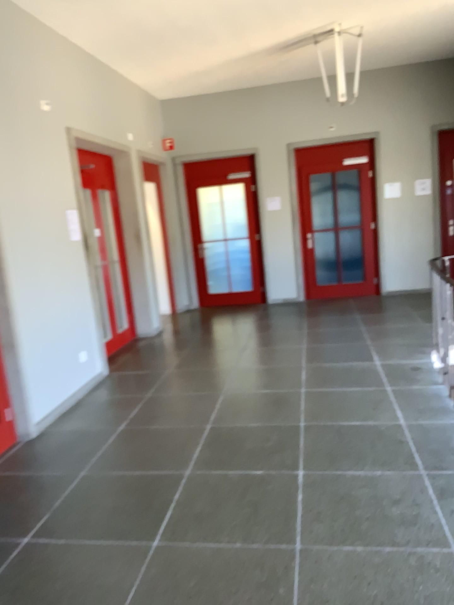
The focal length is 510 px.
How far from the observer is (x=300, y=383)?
443cm

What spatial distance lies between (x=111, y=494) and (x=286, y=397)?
5.60 ft

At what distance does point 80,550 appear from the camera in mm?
2447

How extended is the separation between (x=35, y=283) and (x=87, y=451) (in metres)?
1.46

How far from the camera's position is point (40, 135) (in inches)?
172

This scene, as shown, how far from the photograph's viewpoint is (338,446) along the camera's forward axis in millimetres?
3229

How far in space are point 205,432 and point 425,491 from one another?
1.52 m

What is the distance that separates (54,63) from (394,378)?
13.8 ft

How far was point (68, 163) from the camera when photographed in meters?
4.92

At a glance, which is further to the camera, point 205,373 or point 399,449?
point 205,373

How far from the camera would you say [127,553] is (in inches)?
94.3

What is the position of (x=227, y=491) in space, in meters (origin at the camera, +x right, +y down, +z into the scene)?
(0.01, 1.09, 2.83)

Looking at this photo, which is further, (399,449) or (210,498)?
(399,449)

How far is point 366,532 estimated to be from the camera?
7.85 ft

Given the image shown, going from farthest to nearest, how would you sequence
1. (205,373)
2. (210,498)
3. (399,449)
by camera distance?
(205,373) > (399,449) > (210,498)

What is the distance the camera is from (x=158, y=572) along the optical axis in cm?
225

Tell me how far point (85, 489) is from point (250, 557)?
1183 mm

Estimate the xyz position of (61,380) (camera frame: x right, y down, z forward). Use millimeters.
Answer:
(-1421, 732, 4402)

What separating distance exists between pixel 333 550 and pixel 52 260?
129 inches

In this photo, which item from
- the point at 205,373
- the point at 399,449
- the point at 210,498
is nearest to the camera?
the point at 210,498

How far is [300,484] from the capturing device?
112 inches

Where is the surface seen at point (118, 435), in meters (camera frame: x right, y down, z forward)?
(-0.79, 1.01, 3.71)
